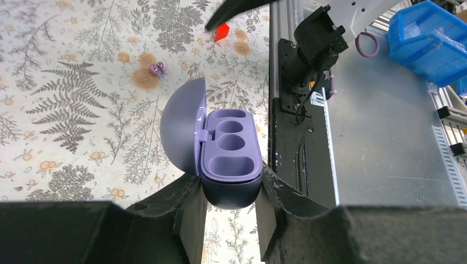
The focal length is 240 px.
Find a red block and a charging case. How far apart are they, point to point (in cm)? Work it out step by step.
Red block: at (224, 33), depth ≈ 49.6 cm
Charging case: at (210, 143), depth ≈ 10.7 cm
Difference across the image ≈ 21.7 cm
Depth difference = 49.6 − 10.7 = 38.9 cm
Straight-line distance = √(difference across the image² + depth difference²) = √(21.7² + 38.9²) = 44.5 cm
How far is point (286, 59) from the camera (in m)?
0.53
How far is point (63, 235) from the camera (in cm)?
3.1
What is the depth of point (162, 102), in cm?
40.3
